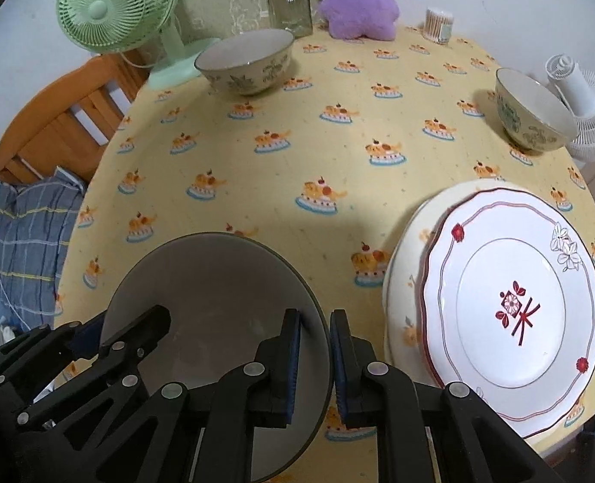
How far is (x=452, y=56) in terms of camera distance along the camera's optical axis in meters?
0.322

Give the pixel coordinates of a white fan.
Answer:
(591,114)

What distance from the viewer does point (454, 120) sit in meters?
0.250

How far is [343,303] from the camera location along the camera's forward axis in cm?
18.5

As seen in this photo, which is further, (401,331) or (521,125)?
(521,125)

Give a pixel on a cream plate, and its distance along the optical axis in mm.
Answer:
[406, 236], 158 mm

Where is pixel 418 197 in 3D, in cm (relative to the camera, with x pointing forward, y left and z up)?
(21.3, -10.6, 3.9)

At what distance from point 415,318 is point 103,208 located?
1.131ft

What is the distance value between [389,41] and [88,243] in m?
0.554

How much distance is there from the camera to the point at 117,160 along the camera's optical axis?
0.297 m

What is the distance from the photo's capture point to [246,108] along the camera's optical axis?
11.62 inches

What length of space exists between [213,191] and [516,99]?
0.323m

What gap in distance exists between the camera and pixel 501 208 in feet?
0.490

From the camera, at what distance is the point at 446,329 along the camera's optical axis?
0.128 meters

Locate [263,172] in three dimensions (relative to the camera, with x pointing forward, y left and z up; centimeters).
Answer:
(24.6, 3.3, 6.6)

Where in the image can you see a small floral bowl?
[530,111]

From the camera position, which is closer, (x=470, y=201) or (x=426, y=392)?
(x=426, y=392)

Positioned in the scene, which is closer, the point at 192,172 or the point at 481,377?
the point at 481,377

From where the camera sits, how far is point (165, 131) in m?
0.304

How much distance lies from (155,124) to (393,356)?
0.394 metres
